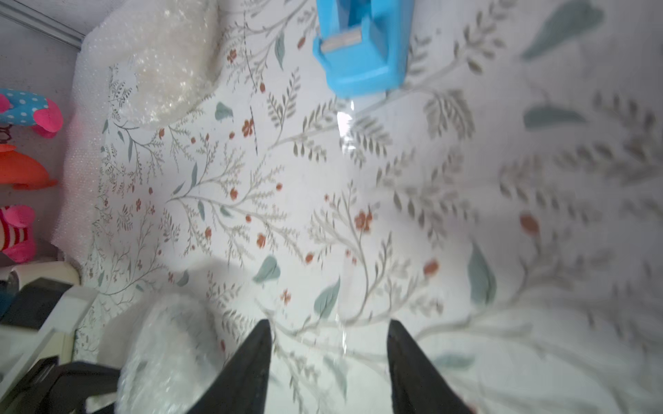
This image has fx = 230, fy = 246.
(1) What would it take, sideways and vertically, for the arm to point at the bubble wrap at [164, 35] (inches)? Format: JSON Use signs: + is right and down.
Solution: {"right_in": -6.4, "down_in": -4.9}
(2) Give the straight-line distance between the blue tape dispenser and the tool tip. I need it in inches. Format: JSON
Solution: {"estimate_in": 5.2}
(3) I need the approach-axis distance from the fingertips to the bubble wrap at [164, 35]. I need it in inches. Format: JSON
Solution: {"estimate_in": 8.1}
